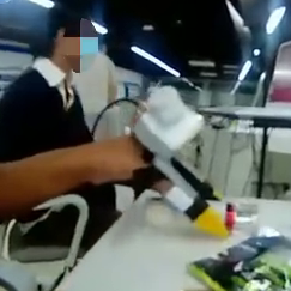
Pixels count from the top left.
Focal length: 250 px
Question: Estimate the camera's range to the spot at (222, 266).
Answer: 24.6 cm

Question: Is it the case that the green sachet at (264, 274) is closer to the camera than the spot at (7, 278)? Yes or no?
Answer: yes

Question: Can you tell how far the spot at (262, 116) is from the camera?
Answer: 45.2 cm

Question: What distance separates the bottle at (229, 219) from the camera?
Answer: 31.1 cm

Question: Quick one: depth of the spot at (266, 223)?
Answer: 35.1 cm

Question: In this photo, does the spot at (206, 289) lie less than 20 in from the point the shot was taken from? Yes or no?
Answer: yes

